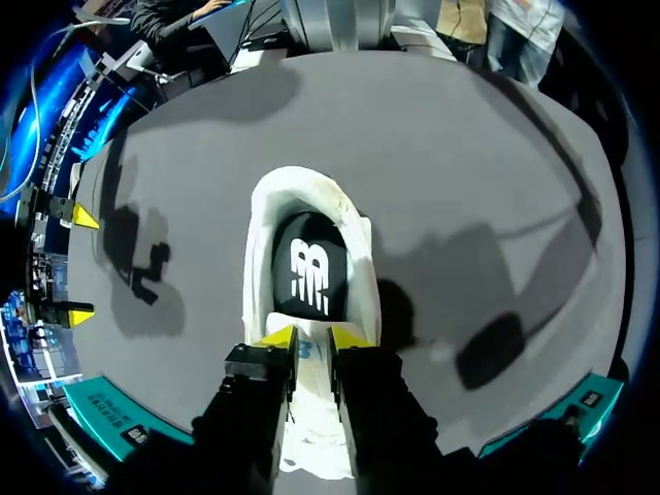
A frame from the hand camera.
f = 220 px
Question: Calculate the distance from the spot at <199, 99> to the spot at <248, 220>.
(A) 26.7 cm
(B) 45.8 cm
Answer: A

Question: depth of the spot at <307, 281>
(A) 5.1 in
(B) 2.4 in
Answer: A

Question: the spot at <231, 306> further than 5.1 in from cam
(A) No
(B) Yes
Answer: B

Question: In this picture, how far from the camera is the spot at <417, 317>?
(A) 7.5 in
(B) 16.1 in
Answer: A

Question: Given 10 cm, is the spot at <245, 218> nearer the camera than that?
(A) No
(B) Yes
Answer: A

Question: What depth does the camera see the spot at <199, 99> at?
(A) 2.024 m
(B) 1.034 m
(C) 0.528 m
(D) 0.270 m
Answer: D

